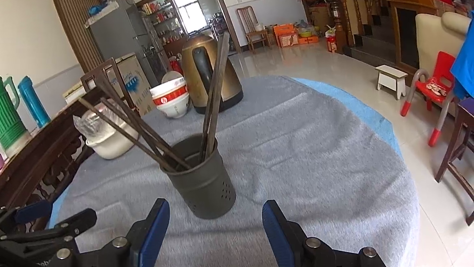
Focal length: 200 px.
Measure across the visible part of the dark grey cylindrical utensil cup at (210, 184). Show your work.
Physical size ≈ 12.1 cm
Edges: (179, 141), (228, 209)
Size in the image = sqrt((228 - 179)^2 + (209 - 141)^2) = 84 px
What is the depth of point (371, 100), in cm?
131.7
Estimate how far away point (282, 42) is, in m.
3.491
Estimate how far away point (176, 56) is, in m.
3.983
